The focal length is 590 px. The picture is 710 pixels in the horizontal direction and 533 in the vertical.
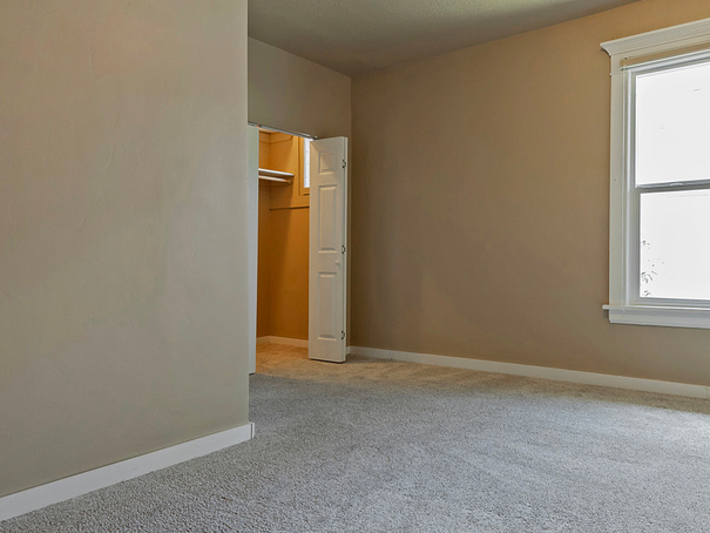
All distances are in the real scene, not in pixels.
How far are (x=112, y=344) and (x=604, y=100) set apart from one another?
3.65m

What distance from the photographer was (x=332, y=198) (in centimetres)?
558

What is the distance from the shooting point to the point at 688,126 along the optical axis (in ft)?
12.6

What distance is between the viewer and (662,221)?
397 cm

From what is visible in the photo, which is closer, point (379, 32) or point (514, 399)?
point (514, 399)

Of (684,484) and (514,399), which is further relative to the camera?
(514,399)

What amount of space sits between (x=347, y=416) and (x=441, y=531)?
1601 mm

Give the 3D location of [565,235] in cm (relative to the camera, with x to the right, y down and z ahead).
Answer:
(164, -24, 443)

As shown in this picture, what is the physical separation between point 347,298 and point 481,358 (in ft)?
5.11

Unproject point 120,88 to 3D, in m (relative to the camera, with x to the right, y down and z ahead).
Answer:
(-1.01, -0.77, 2.65)

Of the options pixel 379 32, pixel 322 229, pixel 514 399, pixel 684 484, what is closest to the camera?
pixel 684 484

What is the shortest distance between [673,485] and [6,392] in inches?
104

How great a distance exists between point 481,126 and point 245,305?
281 centimetres

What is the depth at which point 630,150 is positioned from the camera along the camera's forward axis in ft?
13.4

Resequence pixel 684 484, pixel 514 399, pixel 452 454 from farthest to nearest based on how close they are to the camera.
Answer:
pixel 514 399 > pixel 452 454 > pixel 684 484

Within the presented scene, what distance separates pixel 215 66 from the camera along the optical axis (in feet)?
9.94

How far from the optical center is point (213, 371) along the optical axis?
304 centimetres

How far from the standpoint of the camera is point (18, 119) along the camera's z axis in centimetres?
234

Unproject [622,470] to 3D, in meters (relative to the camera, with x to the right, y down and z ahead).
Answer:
(1.20, 0.91, 2.53)

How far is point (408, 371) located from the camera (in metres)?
4.99

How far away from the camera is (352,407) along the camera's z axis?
3.78 m

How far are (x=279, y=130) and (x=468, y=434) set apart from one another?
3248 millimetres
